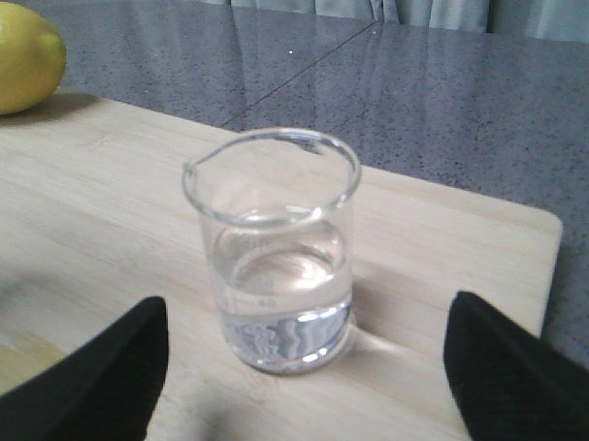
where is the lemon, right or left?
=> left
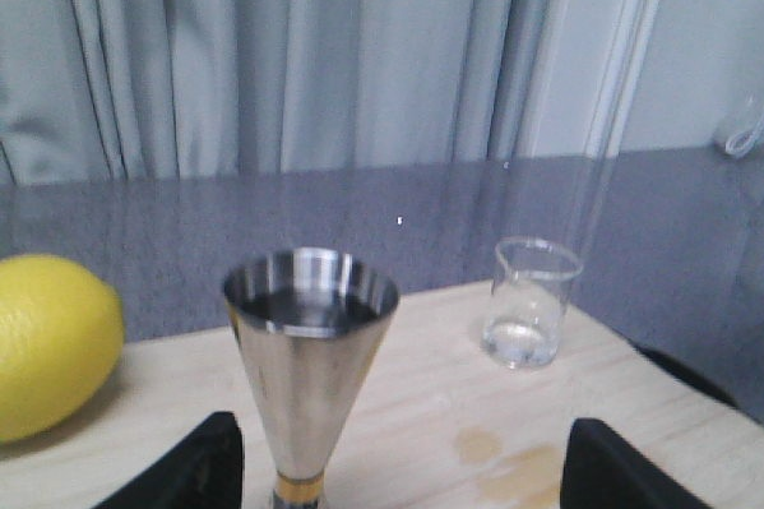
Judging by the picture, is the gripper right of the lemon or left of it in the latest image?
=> right
